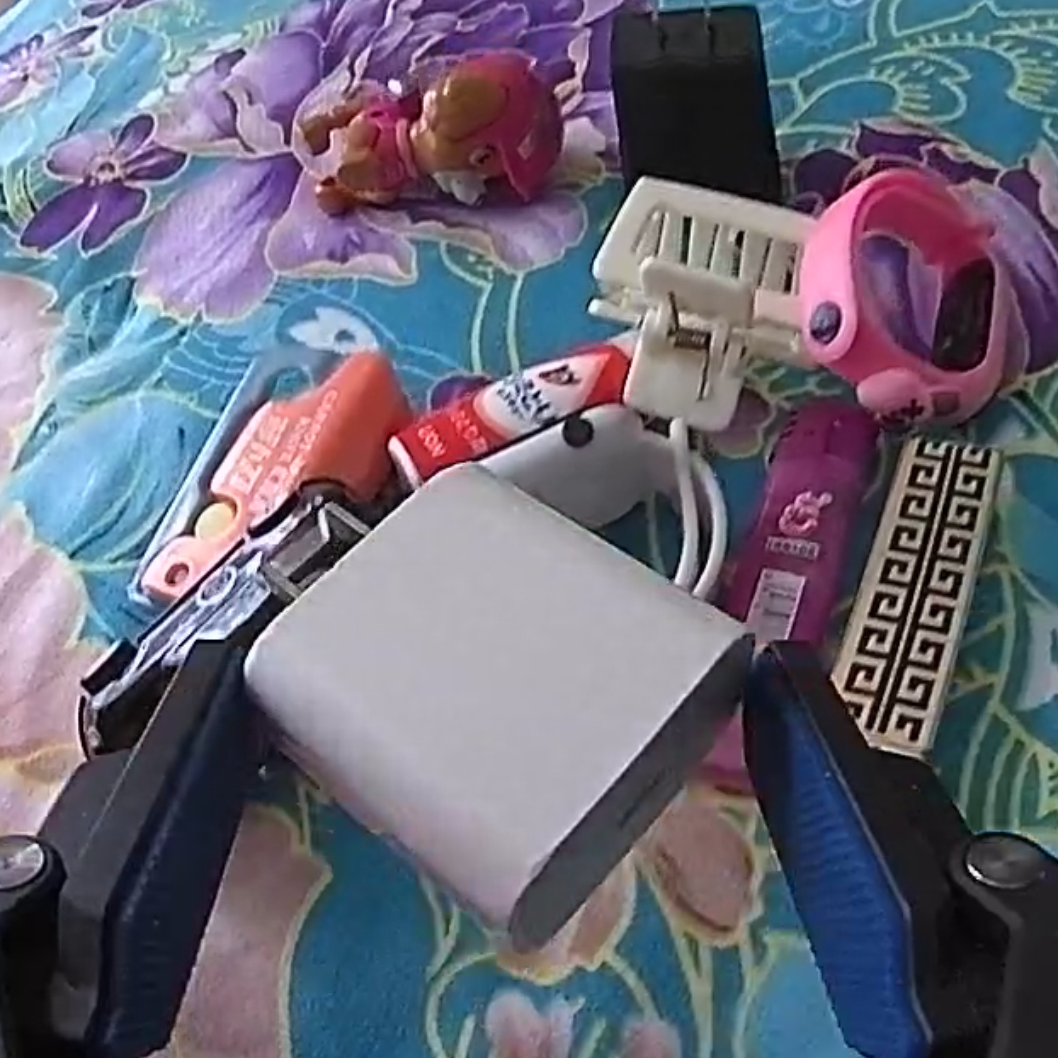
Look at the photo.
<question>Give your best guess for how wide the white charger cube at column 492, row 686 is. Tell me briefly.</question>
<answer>4 cm or so.</answer>
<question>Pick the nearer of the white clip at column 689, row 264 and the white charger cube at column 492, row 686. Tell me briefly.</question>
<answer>Closer: the white charger cube</answer>
